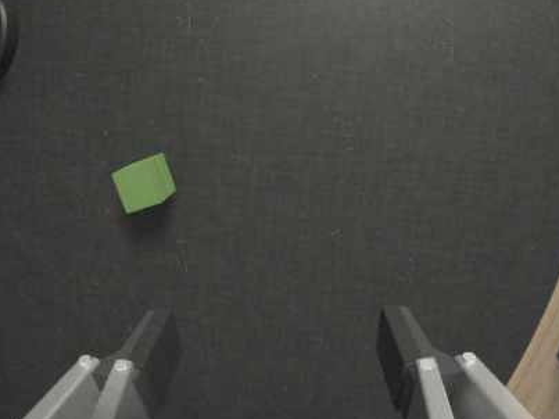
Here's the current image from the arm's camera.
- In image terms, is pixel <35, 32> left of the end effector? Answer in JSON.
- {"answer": true}
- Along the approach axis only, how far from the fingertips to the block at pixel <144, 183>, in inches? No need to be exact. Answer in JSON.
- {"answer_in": 4}
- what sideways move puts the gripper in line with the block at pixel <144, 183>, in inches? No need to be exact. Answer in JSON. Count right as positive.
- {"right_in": -4}
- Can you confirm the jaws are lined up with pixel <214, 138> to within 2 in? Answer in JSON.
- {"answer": false}
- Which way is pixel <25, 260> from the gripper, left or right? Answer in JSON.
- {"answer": "left"}
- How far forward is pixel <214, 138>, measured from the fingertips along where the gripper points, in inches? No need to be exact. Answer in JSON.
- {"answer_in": 5}
